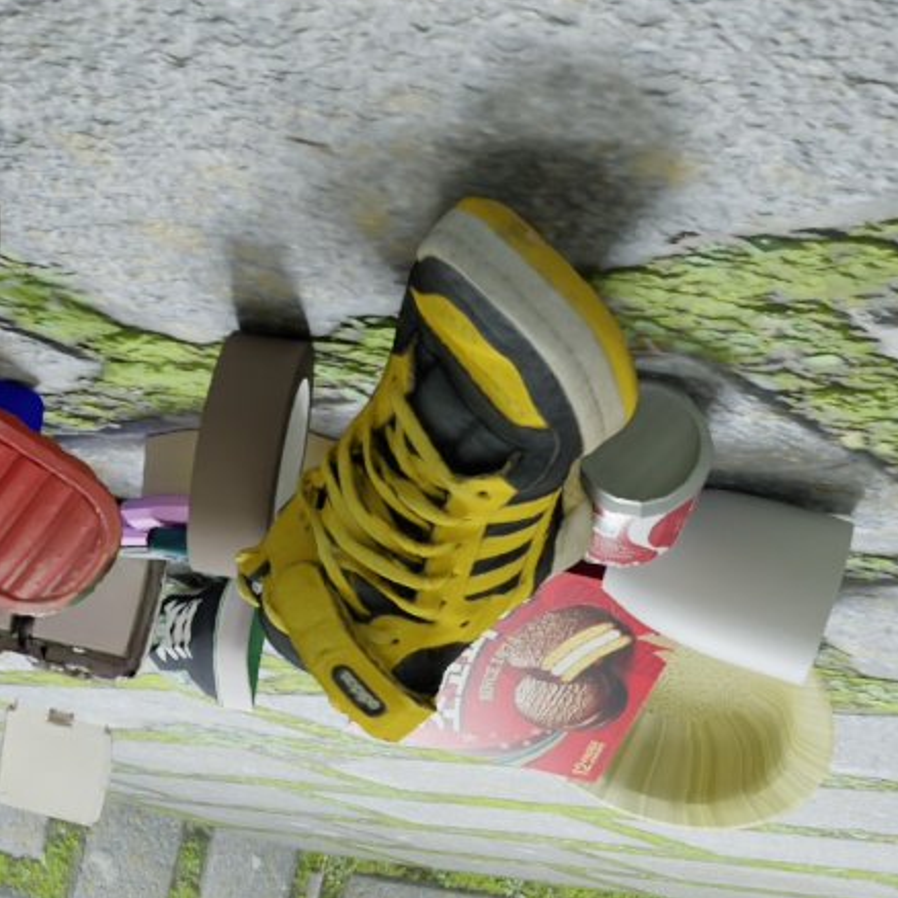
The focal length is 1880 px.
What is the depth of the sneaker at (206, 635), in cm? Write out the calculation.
Edges: (229, 576), (229, 709)
True span parallel to the image plane ~ 8.4 cm
Span in pixels = 709 - 576 = 133 px
Depth = focal length * true span / span in pixels = 1880 * 8.4 / 133 = 118.7 cm
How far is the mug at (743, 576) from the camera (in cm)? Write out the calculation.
Edges: (606, 569), (822, 639)
True span parallel to the image plane ~ 9.8 cm
Span in pixels = sqrt((822 - 606)**2 + (639 - 569)**2) = 227 px
Depth = focal length * true span / span in pixels = 1880 * 9.8 / 227 = 81.2 cm
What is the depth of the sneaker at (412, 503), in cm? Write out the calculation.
Edges: (577, 273), (329, 700)
True span parallel to the image plane ~ 16.2 cm
Span in pixels = sqrt((577 - 329)**2 + (700 - 273)**2) = 494 px
Depth = focal length * true span / span in pixels = 1880 * 16.2 / 494 = 61.7 cm
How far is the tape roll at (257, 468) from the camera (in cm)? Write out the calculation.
Edges: (264, 336), (230, 575)
True span parallel to the image plane ~ 9.3 cm
Span in pixels = sqrt((264 - 230)**2 + (575 - 336)**2) = 241 px
Depth = focal length * true span / span in pixels = 1880 * 9.3 / 241 = 72.5 cm
